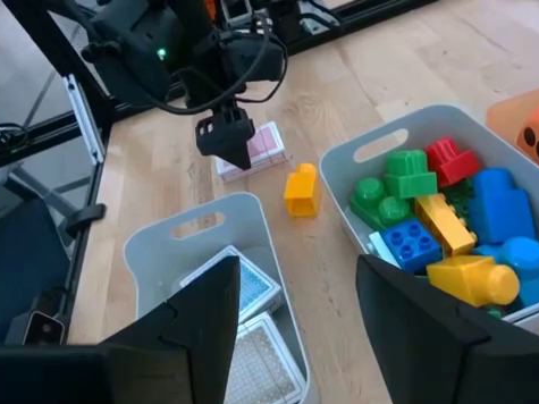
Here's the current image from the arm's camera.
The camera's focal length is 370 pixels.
* **side shift to align with the bricks at (430, 221):** Right by 13.7 cm.
* **left or right from the jaws to the grey trays at (430, 136):** Right.
* **the bricks at (430, 221) camera distance:** 32.0 cm.
* **the grey trays at (430, 136) offset from the fingertips along pointing direction:** 26.0 cm.
